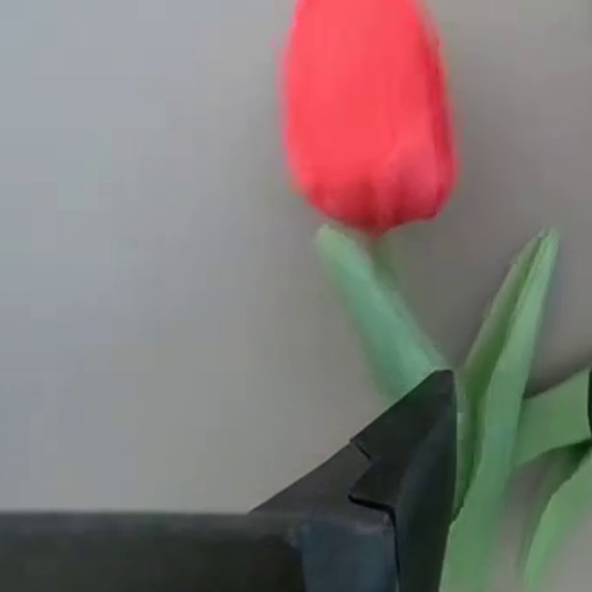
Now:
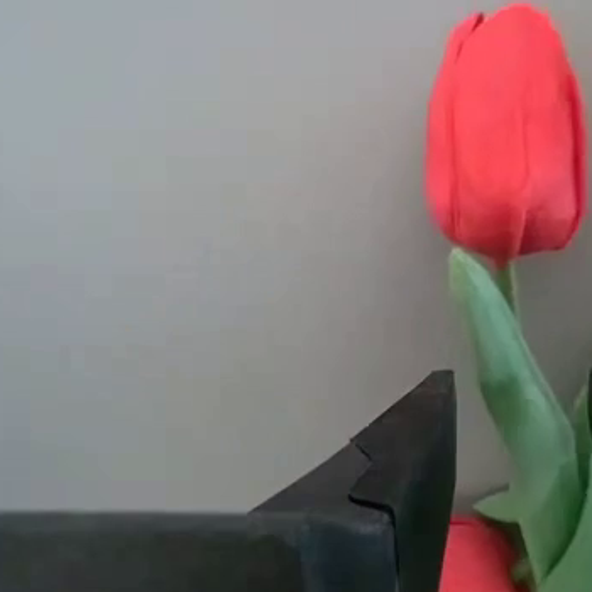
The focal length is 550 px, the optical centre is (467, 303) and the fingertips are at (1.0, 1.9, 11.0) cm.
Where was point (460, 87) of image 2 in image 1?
[314, 56]
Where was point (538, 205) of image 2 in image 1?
[405, 177]
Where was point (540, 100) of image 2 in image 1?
[398, 69]
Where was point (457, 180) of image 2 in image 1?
[320, 154]
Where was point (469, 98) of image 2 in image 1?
[324, 68]
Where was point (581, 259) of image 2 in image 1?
[455, 222]
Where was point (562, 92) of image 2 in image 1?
[420, 60]
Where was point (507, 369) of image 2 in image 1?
[393, 349]
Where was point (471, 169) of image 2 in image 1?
[332, 143]
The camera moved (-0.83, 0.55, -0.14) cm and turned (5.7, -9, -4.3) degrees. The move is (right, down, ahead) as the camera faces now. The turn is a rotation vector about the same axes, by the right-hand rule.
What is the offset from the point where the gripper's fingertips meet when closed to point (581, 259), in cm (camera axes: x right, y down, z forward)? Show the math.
Match in image 1: (455, 222)
Lens distortion: small
Corrected for the turn = (455, 222) rotated by (-5.7, 9, 4.3) degrees = (546, 279)
Disparity in x = 546 - 581 = -35 px
Pixels from centre = 546 - 467 = 79 px
Depth = (focal length * move right - pixels from centre * move ahead) / disparity = (550 * (-0.83) - 79 * (-0.14)) / (-35) = (-456.5 - (-11.06)) / (-35) = -445.44 / (-35) = 12.7 cm
Right of the camera = (x - centre x) * depth / focal length = (581 - 467) * 12.7 / 550 = 2.6 cm
Down from the camera = (y - centre y) * depth / focal length = (259 - 303) * 12.7 / 550 = -1.0 cm
Offset = (right, down, depth) - fingertips = (2.6, -1.0, 12.7) - (1.0, 1.9, 11.0) = (1.6, -2.9, 1.7) cm
Between the fingers? no
